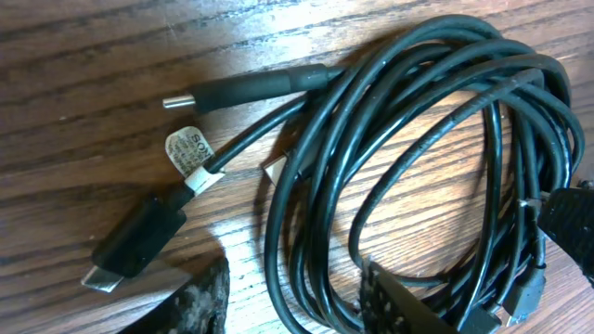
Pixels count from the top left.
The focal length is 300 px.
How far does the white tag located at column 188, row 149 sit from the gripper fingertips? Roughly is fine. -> 5 cm
